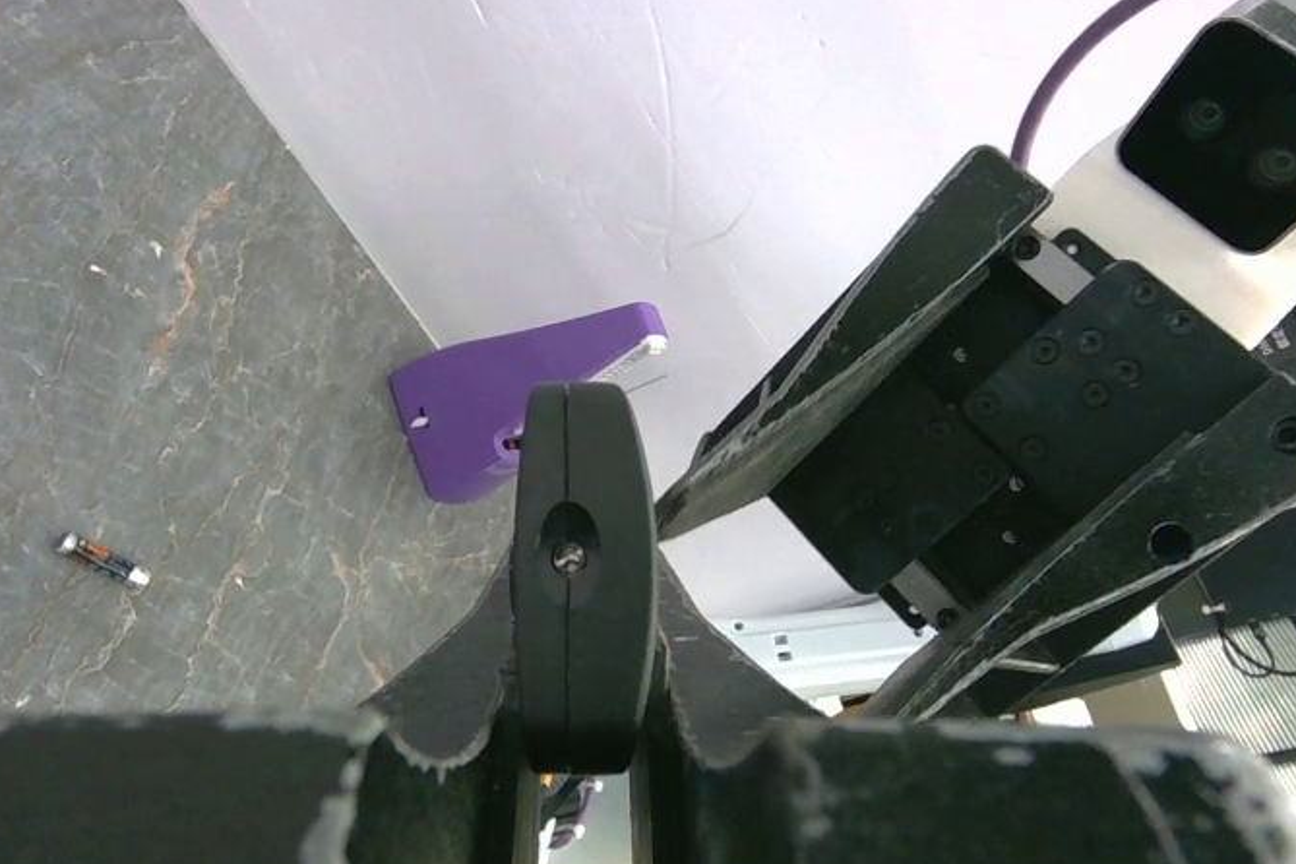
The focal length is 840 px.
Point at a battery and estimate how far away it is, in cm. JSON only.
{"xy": [88, 551], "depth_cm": 38.2}
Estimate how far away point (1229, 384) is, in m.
0.180
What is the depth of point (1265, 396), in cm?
16.9
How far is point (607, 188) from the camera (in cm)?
67.6
